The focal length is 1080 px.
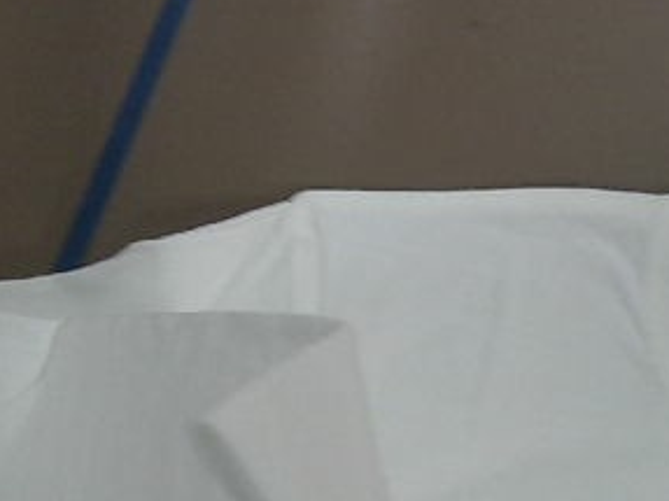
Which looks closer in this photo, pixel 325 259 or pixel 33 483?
pixel 33 483

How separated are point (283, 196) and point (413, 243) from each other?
5.7cm

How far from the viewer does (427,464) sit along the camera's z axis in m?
0.429

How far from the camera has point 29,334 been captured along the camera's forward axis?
1.394ft

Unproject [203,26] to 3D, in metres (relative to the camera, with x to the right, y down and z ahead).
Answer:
(-0.053, -0.092, 0.457)

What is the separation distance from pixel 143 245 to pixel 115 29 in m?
0.091

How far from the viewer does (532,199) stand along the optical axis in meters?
0.452

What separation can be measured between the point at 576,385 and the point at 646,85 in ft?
0.443

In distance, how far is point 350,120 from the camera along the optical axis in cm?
45.4

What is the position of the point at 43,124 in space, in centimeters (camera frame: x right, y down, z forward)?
(-11.6, -5.0, 44.5)

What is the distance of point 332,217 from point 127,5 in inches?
4.77

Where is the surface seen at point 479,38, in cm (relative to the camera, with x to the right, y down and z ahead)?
(6.2, -9.0, 46.5)

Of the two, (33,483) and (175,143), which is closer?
(33,483)

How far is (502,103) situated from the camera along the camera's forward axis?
1.510 feet

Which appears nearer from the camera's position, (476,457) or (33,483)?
(33,483)

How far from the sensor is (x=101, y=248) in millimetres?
438

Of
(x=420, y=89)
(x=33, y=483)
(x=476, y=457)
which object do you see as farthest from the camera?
(x=420, y=89)

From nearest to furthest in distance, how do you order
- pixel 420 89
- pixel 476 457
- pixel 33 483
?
pixel 33 483, pixel 476 457, pixel 420 89

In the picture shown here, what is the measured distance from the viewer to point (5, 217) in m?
0.438

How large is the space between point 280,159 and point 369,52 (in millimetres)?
60

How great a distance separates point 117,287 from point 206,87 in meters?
0.090

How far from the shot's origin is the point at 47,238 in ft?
1.434

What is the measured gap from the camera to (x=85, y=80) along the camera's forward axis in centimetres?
45.0
